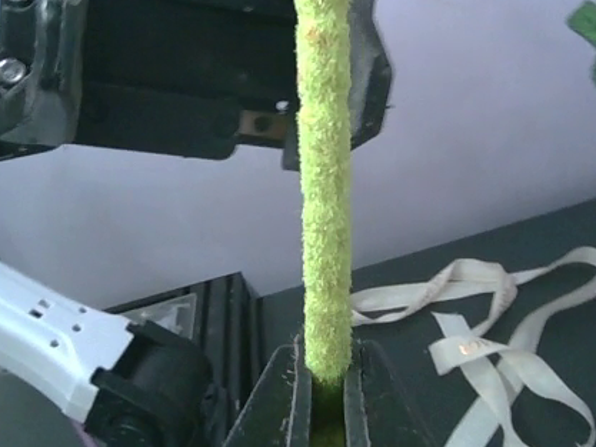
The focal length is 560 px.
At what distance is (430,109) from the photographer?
2.226 feet

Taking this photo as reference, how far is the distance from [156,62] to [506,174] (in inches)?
24.97

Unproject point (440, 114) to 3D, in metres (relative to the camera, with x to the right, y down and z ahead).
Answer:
(0.175, -0.133, 0.675)

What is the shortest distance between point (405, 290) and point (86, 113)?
0.493 metres

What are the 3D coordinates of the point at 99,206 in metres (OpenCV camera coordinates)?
(-0.245, -0.022, 0.695)

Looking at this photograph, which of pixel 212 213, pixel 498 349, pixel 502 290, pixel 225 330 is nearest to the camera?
pixel 498 349

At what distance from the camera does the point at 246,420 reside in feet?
0.223

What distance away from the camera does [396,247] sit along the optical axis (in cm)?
75.9

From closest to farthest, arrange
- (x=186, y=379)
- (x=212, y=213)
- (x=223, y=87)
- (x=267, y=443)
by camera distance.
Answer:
(x=267, y=443) → (x=223, y=87) → (x=186, y=379) → (x=212, y=213)

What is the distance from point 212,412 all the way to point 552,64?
0.546 metres

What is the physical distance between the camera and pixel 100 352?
39.8 centimetres

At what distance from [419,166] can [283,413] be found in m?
0.661

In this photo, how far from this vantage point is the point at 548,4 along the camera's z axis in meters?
0.622

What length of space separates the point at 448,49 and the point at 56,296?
0.489m

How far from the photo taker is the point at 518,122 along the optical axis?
68.9 cm

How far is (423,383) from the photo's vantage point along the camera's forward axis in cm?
51.2

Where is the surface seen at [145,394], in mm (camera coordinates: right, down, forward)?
(-103, 115, 387)

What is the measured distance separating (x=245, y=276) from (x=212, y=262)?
49 mm

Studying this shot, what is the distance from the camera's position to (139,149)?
0.586 ft

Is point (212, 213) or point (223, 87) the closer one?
point (223, 87)

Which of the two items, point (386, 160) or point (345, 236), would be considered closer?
point (345, 236)

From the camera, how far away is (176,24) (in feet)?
0.558

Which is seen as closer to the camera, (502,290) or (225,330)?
(502,290)
